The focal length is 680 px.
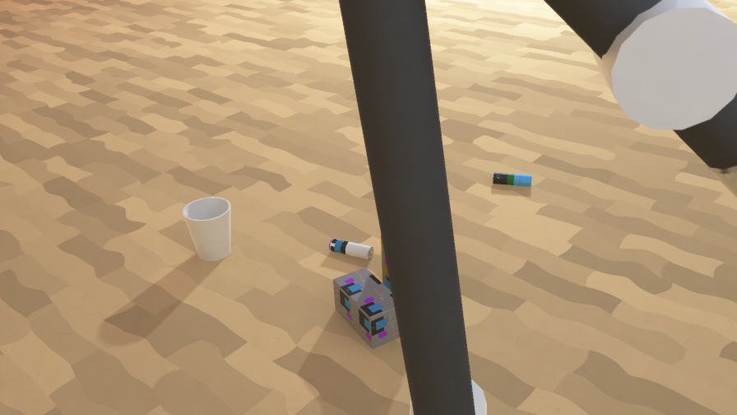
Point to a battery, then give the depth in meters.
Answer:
(512,179), 1.258 meters

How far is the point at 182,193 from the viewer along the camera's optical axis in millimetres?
1295

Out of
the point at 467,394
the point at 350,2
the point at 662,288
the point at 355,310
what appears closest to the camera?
the point at 350,2

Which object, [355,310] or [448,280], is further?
[355,310]

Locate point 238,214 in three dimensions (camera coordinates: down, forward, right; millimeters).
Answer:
(13, 1216, -233)

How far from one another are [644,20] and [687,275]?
79.5 centimetres

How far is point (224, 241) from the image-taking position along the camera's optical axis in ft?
3.545

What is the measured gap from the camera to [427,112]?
38.6 centimetres

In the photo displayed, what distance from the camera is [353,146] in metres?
1.446

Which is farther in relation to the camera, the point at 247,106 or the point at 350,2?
the point at 247,106

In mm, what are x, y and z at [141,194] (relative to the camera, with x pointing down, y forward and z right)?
(-24, 1295, -434)

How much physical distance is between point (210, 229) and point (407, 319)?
0.654m

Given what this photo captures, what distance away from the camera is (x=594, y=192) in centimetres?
123.6

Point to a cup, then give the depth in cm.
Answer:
(210, 230), 105.2 cm

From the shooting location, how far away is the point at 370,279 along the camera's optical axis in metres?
0.937

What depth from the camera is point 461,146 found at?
4.687ft

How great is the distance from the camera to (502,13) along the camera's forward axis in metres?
2.350

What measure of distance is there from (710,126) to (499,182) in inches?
36.23

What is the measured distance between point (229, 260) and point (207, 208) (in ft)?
0.308

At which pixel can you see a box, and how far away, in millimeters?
(366, 307), 884 millimeters
